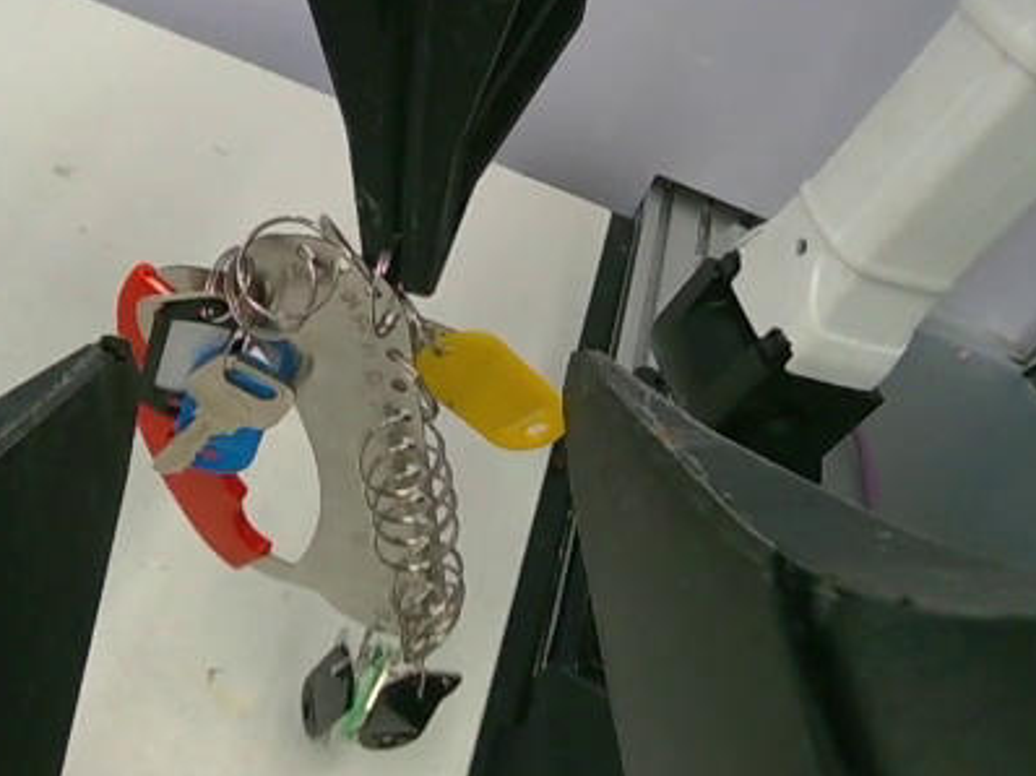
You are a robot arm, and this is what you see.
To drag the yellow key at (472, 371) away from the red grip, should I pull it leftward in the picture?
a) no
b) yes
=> a
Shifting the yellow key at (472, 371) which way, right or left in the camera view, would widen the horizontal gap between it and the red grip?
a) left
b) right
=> b
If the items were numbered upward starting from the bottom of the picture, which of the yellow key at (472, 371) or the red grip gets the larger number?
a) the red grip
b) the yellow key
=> b
